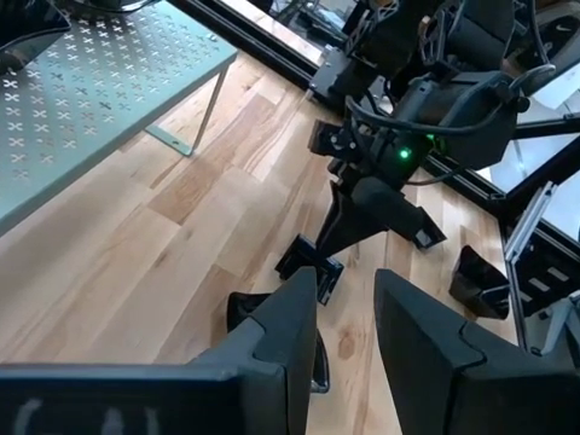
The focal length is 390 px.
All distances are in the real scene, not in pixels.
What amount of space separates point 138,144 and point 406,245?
1.167ft

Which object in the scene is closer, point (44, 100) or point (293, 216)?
point (44, 100)

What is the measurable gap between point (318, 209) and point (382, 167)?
0.140 m

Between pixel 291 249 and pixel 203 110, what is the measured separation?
0.734 feet

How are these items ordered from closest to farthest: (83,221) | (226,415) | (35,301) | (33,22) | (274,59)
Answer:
(226,415) → (33,22) → (35,301) → (83,221) → (274,59)

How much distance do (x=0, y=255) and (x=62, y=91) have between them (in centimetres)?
14.3

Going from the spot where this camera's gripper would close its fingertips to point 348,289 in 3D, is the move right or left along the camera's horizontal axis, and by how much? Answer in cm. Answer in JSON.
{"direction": "right", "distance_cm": 4.8}

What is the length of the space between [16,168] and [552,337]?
2321 millimetres

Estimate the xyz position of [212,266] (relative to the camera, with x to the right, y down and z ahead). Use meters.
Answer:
(-0.073, 0.046, 0.374)

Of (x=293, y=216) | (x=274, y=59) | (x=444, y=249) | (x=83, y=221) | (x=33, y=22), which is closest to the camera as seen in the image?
(x=33, y=22)

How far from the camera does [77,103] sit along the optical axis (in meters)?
0.238

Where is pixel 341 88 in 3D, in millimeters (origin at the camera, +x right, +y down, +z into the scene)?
(86, -214, 648)

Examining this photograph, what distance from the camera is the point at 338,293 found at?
1.384ft

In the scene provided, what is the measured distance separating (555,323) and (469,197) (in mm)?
1722

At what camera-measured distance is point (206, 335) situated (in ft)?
1.082

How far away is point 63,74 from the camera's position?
248 mm

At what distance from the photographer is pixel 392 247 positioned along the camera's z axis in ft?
1.681

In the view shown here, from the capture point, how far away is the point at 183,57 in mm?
320

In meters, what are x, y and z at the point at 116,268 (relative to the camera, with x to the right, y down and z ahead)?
(-0.142, 0.042, 0.332)

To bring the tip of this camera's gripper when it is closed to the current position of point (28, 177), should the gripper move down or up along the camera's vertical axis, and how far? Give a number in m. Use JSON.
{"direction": "up", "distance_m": 0.039}

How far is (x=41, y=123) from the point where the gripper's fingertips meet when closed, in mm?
199

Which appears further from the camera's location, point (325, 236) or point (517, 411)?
point (325, 236)

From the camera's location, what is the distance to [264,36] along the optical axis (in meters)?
0.675

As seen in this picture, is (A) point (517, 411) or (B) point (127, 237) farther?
(B) point (127, 237)

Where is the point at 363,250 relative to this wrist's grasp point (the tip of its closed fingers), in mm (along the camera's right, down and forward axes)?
(73, 21, 373)

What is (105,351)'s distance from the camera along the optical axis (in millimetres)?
291

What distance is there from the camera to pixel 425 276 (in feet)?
1.660
